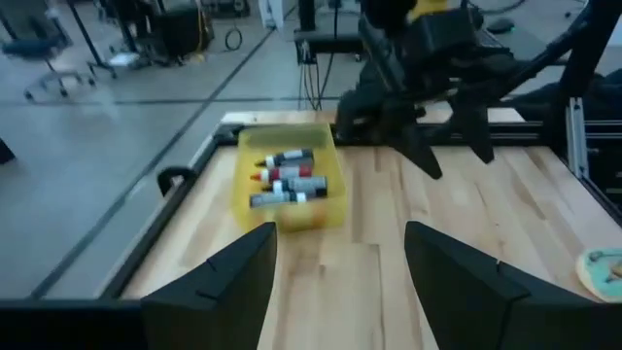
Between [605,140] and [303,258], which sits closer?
[303,258]

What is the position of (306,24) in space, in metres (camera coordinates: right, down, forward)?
(-0.023, -0.487, 0.998)

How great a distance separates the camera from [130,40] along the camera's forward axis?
12.958 feet

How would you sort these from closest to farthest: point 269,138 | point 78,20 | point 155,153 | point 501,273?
point 501,273, point 269,138, point 155,153, point 78,20

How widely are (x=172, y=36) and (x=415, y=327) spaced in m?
4.529

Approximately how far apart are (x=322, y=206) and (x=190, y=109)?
2865mm

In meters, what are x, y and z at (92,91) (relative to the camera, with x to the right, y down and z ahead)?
(-2.495, -0.971, 3.518)

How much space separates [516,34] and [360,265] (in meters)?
1.051

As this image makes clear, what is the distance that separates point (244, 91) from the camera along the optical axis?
325.6 centimetres

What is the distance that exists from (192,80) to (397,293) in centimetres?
376.0

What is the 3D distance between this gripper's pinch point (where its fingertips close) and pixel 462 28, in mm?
236

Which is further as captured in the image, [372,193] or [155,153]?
[155,153]

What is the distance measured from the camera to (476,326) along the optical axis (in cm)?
6.8

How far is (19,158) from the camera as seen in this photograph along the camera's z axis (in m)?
2.472

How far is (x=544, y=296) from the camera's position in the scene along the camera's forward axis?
59 millimetres

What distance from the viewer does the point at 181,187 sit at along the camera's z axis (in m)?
0.602

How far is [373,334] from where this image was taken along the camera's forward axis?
0.371m

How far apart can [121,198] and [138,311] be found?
2.312 metres

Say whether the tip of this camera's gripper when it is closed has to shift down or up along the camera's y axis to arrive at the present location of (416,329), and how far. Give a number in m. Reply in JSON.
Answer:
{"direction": "down", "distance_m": 0.161}

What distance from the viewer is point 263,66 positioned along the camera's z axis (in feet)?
12.545

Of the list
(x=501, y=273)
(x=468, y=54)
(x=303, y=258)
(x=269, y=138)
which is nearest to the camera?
(x=501, y=273)

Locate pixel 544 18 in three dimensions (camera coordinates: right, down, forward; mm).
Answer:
(2577, -1773, 3474)

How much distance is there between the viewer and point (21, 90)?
11.994 feet

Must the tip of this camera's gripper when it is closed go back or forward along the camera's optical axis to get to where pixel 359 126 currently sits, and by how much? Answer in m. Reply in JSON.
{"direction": "forward", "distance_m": 0.212}

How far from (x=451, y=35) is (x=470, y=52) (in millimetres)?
42

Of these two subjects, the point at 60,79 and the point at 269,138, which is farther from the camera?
the point at 60,79

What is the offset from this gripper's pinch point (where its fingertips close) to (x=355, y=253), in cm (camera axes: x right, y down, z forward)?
(5.1, 9.3, 35.9)
